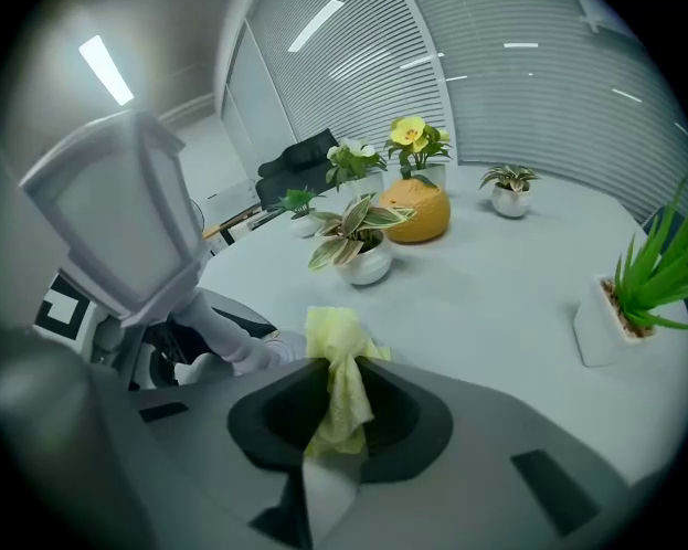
distance camera the surface at 478,380
Roughly is fine. Use a full sentence.
Answer: From the look of it, the surface at 478,380 is 83 mm from the camera.
distance camera the bunched yellow cloth at 339,373
Roughly is fine. Use a full sentence.
Answer: From the look of it, the bunched yellow cloth at 339,373 is 94 mm from the camera.
distance camera the surface at 240,359
Roughly is fine. Use a full sentence.
Answer: From the look of it, the surface at 240,359 is 84 mm from the camera.
distance camera the surface at 299,410
Roughly is fine. Use a full sentence.
Answer: From the look of it, the surface at 299,410 is 69 mm from the camera.
distance camera the surface at 468,326
Roughly is fine. Use a full sentence.
Answer: From the look of it, the surface at 468,326 is 112 mm from the camera.
distance camera the surface at 316,255
Roughly is fine. Use a full sentence.
Answer: From the look of it, the surface at 316,255 is 136 mm from the camera.
what depth is the surface at 230,371 at
Roughly is fine. Use a full sentence.
Answer: Looking through the camera, the surface at 230,371 is about 134 mm away.
